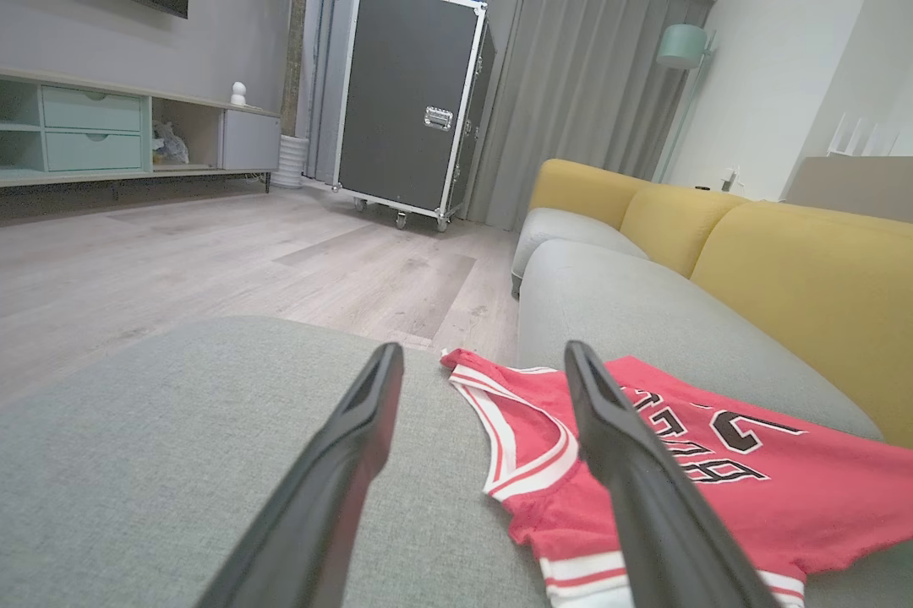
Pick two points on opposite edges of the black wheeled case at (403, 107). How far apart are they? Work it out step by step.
Actual size ≈ 71.1 cm
Edges: (344, 98), (466, 117)
Size in the image = √((466 - 344)² + (117 - 98)²) = 123 px
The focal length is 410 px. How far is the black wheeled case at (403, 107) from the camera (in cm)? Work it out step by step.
Depth = focal length × actual size / size in the image = 410 × 71.1 / 123 = 237.0 cm
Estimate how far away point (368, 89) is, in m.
2.322
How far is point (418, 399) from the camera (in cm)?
35.0
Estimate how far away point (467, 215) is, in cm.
357.3
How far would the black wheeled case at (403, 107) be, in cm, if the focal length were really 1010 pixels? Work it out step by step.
Depth = focal length × actual size / size in the image = 1010 × 71.1 / 123 = 583.8 cm
